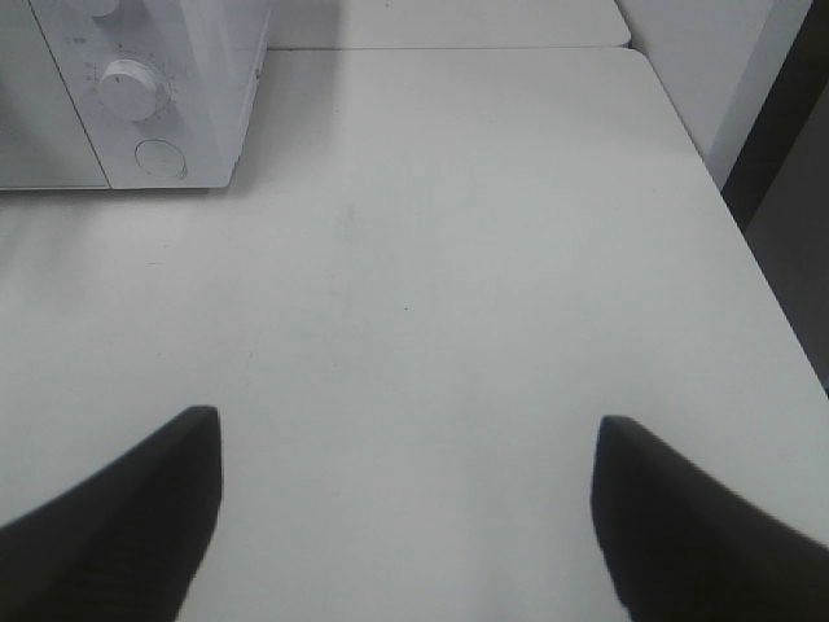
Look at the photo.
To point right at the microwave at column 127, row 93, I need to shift 18 cm left and 4 cm up.
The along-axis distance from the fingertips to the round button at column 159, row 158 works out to 38 cm.
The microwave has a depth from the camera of 42 cm.
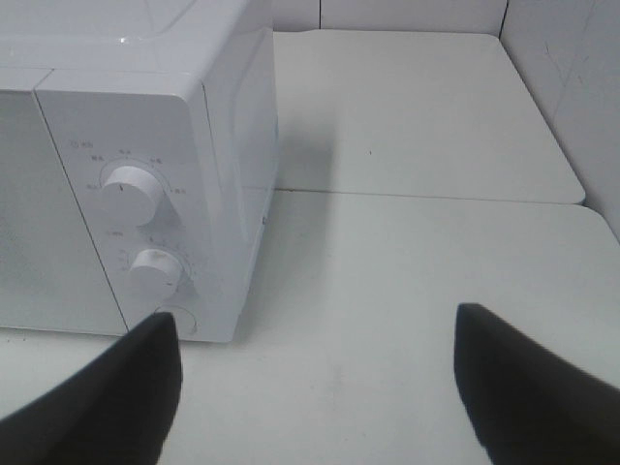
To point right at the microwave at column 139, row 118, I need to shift 9 cm left and 3 cm up.
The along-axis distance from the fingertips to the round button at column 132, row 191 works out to 18 cm.
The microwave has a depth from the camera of 27 cm.
